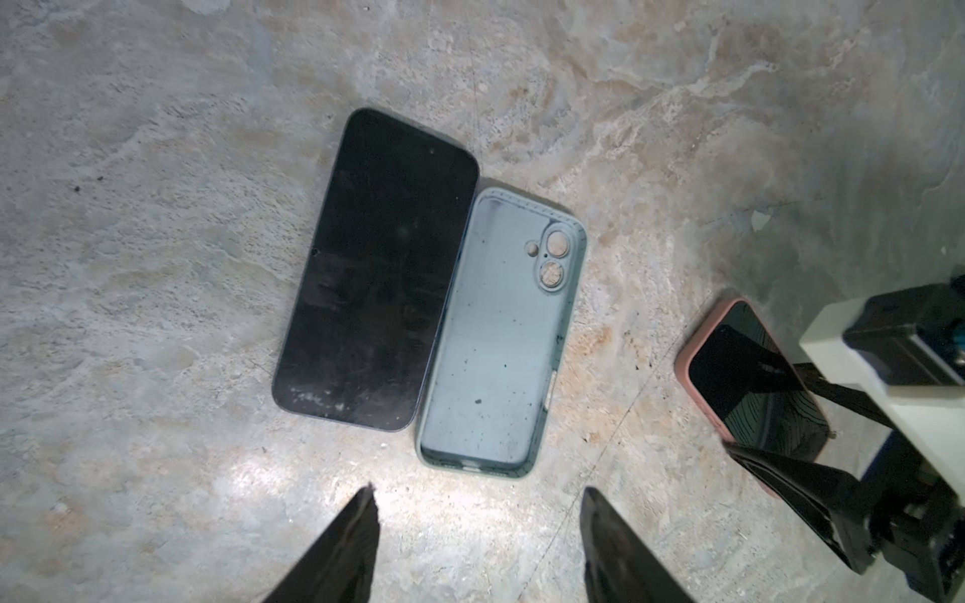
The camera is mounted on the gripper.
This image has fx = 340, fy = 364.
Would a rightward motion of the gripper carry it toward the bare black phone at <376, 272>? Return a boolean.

False

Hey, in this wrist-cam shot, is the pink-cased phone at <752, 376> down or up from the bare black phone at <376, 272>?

Down

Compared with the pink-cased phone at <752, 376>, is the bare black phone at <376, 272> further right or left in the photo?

Left

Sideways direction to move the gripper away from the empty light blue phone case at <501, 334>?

Left

